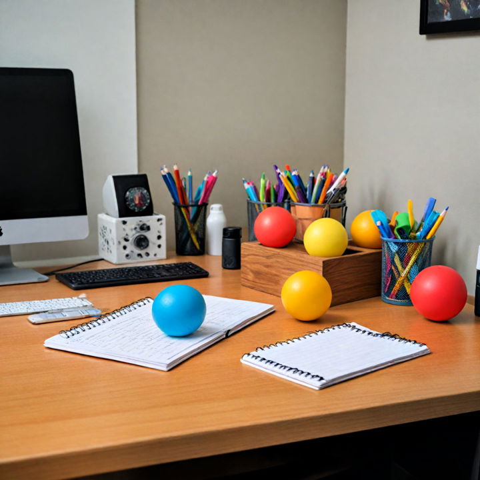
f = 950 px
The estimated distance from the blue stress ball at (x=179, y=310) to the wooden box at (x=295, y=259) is 25.9 cm.
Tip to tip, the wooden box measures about 19.1 cm.
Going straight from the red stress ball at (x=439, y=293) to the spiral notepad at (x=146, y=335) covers 35.9 cm.
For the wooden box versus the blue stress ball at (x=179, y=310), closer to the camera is the blue stress ball.
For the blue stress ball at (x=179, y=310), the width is 6.2 cm.
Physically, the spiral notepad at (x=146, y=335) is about 27.0 cm in length.
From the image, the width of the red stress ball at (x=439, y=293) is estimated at 6.8 cm.
